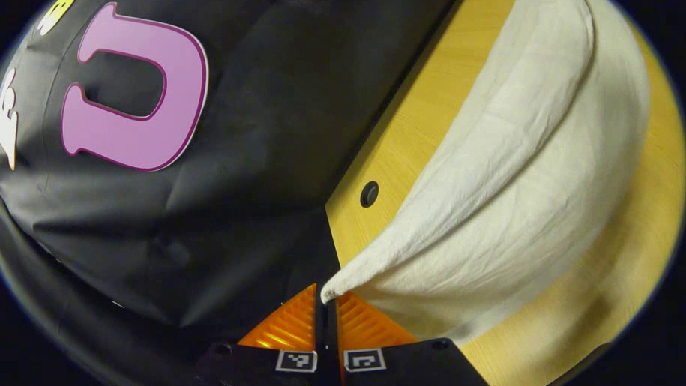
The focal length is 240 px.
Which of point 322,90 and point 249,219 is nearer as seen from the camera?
point 322,90

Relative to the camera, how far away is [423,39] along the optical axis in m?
0.368

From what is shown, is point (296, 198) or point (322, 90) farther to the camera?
point (296, 198)

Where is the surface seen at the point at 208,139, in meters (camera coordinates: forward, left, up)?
(0.323, 0.209, 0.094)

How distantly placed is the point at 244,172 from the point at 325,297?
32.8cm

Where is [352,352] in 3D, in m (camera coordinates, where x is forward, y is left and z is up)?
(0.065, -0.004, -0.062)

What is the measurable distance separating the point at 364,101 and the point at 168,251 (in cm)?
51.7

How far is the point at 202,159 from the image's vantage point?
0.338 meters

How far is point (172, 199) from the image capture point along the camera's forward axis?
1.147 ft

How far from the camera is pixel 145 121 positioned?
25.9cm

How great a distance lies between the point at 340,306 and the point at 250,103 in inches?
13.21

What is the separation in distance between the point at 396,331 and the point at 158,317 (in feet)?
2.051

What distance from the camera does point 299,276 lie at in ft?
1.837

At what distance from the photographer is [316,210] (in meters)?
0.565

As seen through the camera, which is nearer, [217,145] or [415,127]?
[217,145]

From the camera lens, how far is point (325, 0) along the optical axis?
10.37 inches

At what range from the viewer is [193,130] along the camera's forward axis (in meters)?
0.303

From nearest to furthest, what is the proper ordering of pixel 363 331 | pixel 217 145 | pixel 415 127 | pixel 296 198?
pixel 363 331, pixel 217 145, pixel 415 127, pixel 296 198

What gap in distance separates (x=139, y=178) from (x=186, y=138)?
0.417 feet

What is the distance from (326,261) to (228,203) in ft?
0.967

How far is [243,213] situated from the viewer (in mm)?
441

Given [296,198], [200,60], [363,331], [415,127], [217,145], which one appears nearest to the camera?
[363,331]

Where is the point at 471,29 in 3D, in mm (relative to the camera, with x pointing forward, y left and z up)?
(305, -254, 346)
